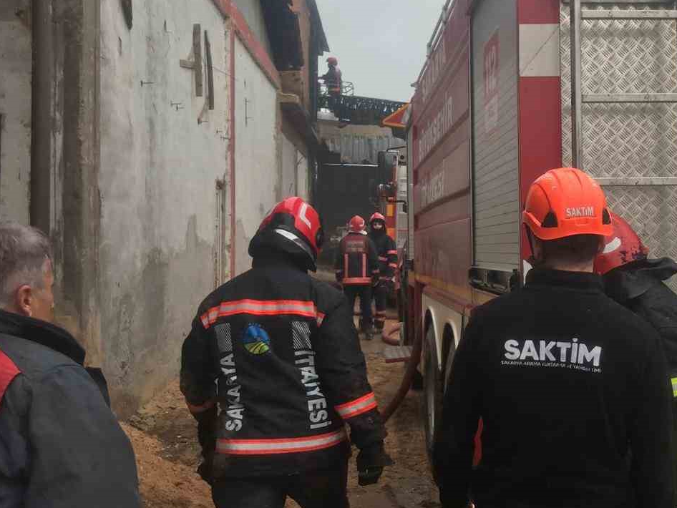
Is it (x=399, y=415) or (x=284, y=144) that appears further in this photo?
(x=284, y=144)

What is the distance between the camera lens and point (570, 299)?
1808 millimetres

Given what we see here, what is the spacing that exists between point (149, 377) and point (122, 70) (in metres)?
2.43

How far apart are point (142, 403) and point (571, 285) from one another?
16.3 feet

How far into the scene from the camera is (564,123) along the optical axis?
10.0 feet

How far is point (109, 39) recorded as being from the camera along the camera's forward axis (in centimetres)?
514

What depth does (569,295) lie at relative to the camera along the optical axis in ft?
5.95

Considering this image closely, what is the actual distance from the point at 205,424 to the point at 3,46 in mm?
2701

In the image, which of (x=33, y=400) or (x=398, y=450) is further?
(x=398, y=450)

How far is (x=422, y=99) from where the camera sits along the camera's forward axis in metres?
6.83

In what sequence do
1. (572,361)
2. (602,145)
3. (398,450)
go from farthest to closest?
(398,450) > (602,145) > (572,361)

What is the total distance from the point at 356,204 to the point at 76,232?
23.6 m

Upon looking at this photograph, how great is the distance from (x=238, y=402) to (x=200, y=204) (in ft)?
18.5

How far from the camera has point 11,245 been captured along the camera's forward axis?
1667mm

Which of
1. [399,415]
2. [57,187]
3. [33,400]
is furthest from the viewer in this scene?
[399,415]

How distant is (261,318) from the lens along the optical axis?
2.95 meters

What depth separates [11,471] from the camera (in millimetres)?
1470

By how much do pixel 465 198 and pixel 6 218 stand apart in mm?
2688

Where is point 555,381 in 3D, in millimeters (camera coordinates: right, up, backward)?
(498, -293, -1757)

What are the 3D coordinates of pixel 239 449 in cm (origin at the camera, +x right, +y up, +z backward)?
(-35, -70, -291)

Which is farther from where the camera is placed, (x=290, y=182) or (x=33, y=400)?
(x=290, y=182)

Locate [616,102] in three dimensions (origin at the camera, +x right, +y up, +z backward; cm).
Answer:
(112, 61, -301)

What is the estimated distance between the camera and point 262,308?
296 cm
